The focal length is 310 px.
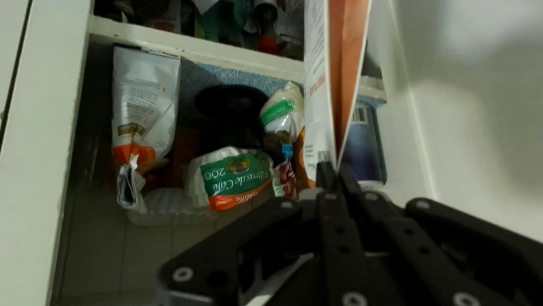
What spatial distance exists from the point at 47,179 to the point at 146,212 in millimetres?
171

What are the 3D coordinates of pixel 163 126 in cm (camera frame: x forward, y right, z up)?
(34.7, -12.2, 3.2)

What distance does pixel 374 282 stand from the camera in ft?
0.28

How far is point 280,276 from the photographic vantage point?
0.392 feet

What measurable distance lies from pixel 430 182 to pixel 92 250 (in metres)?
0.51

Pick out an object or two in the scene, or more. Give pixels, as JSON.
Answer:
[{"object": "box", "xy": [317, 84]}]

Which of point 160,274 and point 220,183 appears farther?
point 220,183

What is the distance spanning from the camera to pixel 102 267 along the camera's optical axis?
47.9cm

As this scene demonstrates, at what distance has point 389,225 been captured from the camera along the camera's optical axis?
4.02 inches

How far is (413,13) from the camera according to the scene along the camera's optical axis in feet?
1.51

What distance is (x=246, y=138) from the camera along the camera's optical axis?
0.43 meters

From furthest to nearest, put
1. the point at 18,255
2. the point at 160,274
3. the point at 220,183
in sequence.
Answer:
the point at 220,183
the point at 18,255
the point at 160,274

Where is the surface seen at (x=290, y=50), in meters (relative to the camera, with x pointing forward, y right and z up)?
(0.648, 0.037, 0.217)

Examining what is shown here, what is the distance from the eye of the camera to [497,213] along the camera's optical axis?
358 mm

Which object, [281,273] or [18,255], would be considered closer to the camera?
[281,273]

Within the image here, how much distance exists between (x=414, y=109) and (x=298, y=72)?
184 millimetres

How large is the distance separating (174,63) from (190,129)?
0.16m

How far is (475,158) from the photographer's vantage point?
0.38 metres
